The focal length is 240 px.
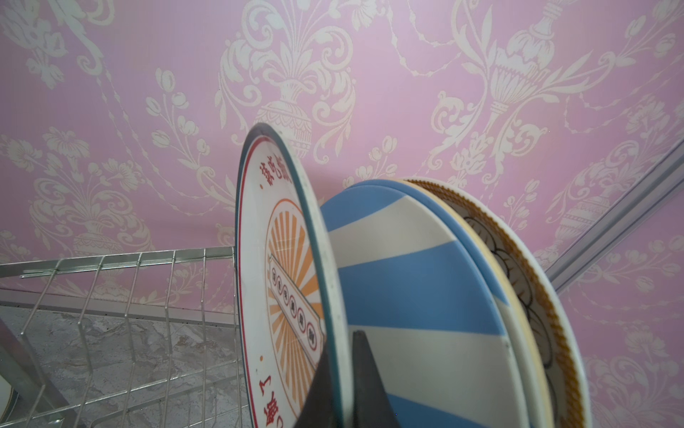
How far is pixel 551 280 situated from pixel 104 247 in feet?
2.89

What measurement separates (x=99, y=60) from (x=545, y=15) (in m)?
0.52

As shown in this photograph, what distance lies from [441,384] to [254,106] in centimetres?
32.8

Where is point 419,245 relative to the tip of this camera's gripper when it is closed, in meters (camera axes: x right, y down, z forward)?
(0.038, -0.034, 0.025)

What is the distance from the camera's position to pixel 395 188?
0.463 ft

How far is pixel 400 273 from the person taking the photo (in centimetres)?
12.8

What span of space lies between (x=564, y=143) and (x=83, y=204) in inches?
29.57

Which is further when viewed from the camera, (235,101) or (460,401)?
(235,101)

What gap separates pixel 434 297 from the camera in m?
0.11

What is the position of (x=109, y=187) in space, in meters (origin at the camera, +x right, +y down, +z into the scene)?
(-0.353, -0.032, 0.362)

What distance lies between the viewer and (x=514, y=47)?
294 mm

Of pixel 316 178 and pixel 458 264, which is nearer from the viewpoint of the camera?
pixel 458 264

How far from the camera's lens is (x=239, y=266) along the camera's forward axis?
217mm

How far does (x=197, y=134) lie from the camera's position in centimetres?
32.9

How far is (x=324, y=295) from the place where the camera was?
0.219 ft

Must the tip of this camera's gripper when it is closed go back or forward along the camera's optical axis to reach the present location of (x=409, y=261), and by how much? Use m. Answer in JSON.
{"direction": "forward", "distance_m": 0.029}

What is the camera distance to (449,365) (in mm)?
99

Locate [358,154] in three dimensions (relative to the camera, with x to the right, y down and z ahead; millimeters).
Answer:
(24, -77, 358)

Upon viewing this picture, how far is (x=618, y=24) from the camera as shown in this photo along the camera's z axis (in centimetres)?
28.6

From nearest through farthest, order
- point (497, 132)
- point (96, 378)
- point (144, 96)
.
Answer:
point (144, 96) → point (497, 132) → point (96, 378)

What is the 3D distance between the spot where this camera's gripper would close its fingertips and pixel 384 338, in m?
0.04

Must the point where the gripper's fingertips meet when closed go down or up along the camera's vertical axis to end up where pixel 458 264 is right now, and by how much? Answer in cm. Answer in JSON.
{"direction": "up", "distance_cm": 2.9}

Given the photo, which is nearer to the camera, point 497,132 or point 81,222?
point 497,132

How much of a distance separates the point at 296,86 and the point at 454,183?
0.913ft

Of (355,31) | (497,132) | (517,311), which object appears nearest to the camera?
(517,311)

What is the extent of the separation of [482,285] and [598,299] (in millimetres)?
589

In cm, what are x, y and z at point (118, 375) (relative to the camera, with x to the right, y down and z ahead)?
(-36.6, 25.2, 39.1)
